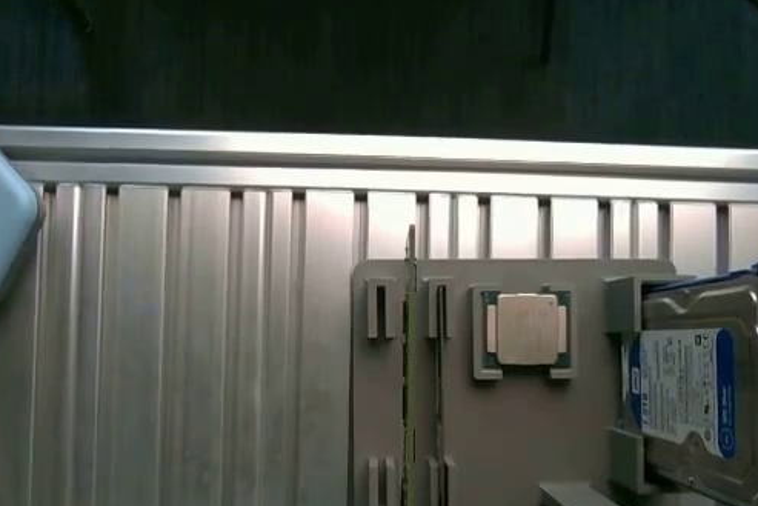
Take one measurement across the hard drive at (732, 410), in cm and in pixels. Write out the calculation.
Real span ≈ 10.3 cm
Edges: (731, 504), (734, 275)
Apparent span = √((734 − 731)² + (504 − 275)²) = 229 px
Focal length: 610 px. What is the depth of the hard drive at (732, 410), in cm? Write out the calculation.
Distance = focal length × real span / apparent span = 610 × 10.3 / 229 = 27.4 cm
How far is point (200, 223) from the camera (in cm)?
38.7
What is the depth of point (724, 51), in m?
1.311
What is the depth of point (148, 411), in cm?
38.0
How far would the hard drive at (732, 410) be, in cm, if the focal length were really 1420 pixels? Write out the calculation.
Distance = focal length × real span / apparent span = 1420 × 10.3 / 229 = 63.9 cm
